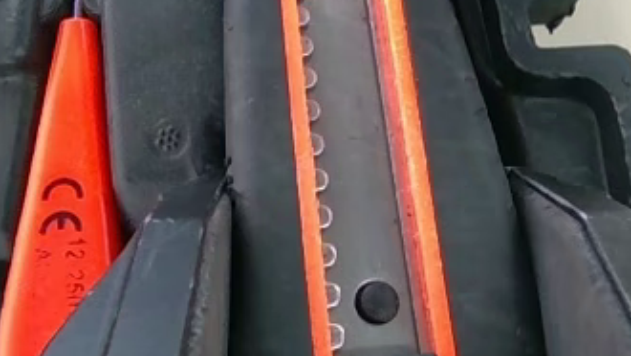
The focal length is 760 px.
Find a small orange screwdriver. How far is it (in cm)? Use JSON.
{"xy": [67, 240], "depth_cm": 10.0}
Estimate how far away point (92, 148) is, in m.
0.105
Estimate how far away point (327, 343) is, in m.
0.080
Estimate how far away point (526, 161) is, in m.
0.103
